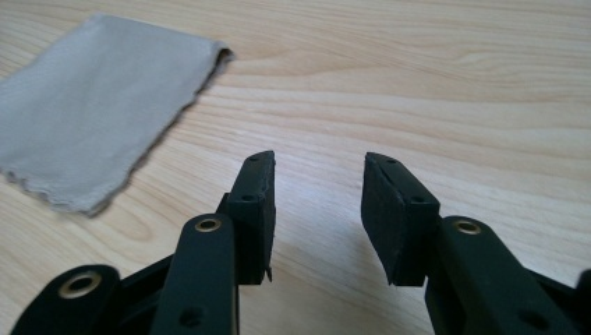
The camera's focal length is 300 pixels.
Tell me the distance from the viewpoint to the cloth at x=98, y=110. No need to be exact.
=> 175 mm.
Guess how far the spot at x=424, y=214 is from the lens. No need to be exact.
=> 70 mm.
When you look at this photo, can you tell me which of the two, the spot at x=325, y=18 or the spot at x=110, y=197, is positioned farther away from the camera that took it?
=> The spot at x=325, y=18.
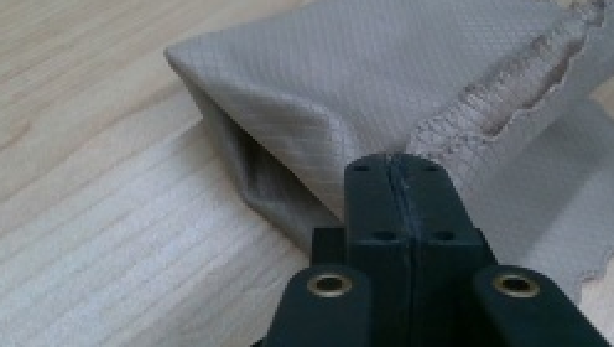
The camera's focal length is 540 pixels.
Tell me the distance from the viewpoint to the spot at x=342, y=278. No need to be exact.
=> 74 mm.
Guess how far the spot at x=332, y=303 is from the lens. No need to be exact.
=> 69 mm.
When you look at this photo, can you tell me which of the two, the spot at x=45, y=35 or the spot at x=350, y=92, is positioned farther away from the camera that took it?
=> The spot at x=45, y=35.
